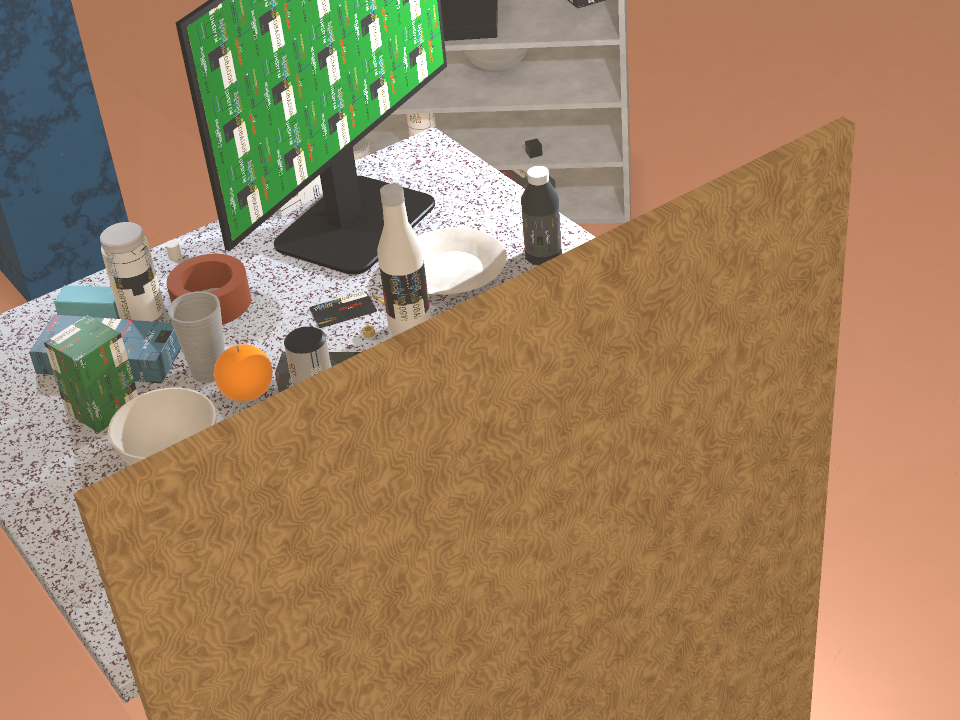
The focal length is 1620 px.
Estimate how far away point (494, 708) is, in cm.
196.2
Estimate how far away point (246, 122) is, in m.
2.14
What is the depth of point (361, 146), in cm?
387.9
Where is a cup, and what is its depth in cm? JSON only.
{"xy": [198, 332], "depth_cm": 212.2}
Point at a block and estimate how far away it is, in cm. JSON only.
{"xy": [86, 302], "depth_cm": 230.5}
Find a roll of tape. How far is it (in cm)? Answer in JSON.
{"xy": [210, 277], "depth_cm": 234.3}
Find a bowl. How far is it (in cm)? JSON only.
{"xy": [158, 421], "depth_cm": 210.2}
